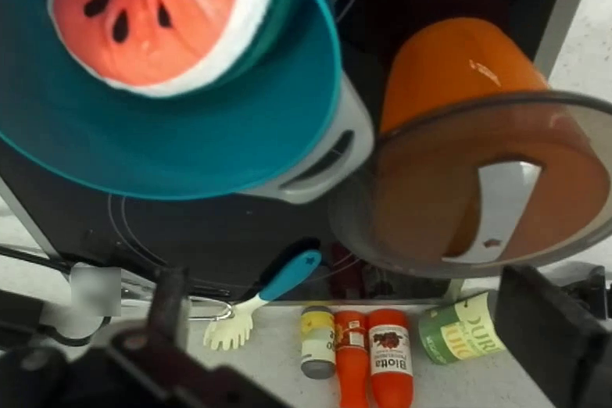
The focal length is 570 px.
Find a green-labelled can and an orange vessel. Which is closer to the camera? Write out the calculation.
Green-labelled can: pixel (461, 331), depth: about 41.8 cm
Orange vessel: pixel (454, 61), depth: about 21.2 cm
Comparison: 21.2 < 41.8
Answer: orange vessel
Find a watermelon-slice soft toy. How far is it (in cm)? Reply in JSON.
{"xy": [165, 15], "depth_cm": 18.7}
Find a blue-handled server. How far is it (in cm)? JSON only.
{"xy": [294, 276], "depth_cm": 40.2}
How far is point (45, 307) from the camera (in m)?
0.491
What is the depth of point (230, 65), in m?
0.192
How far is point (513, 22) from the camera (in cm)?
23.5
